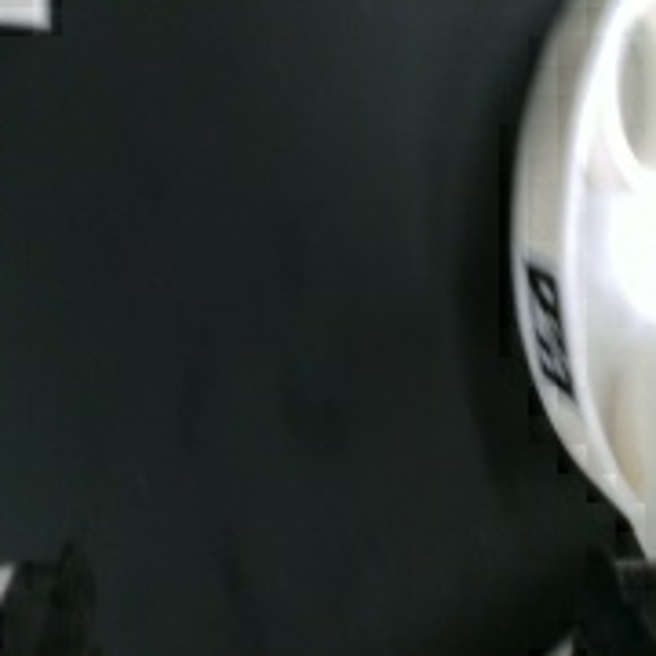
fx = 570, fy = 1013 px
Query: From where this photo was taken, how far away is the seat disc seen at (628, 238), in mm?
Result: From where the picture was taken, the seat disc seen at (628, 238) is about 174mm away.
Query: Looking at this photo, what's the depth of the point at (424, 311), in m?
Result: Measured from the camera, the point at (424, 311) is 0.177m away.
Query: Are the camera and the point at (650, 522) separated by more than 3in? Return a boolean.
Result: true
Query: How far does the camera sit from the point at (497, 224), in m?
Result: The point at (497, 224) sits 0.177m from the camera.
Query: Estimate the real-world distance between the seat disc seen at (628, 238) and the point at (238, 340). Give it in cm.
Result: distance from the seat disc seen at (628, 238) to the point at (238, 340) is roughly 11.7cm
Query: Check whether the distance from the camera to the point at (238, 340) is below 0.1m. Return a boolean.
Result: false
